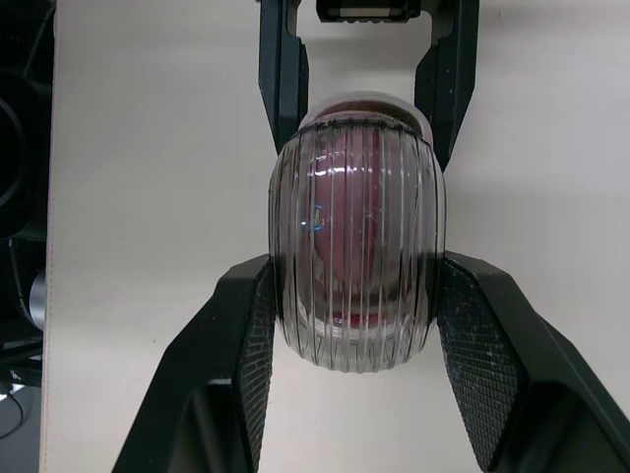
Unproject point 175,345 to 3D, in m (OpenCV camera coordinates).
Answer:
(-0.025, 0.019, 0.065)

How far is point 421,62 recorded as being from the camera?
0.453ft

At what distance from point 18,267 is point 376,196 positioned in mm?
283

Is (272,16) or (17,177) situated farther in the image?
(17,177)

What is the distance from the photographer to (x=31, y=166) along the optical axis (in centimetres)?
23.6

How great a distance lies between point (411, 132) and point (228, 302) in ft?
0.192

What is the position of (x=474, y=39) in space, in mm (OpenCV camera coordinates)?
(50, -63, 125)

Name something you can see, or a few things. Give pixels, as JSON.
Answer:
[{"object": "ribbed clear lid", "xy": [356, 252]}]

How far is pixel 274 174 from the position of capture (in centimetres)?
9.9

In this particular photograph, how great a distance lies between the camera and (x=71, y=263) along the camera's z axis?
0.719 feet

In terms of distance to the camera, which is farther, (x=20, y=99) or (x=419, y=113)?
(x=20, y=99)

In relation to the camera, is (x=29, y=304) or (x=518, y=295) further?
(x=29, y=304)

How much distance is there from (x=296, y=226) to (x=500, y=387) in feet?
0.168

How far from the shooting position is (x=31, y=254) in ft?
0.863

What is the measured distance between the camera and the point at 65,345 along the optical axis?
0.712ft

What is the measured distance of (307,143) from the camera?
0.301 ft

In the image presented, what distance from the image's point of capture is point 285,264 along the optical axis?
9.2 cm
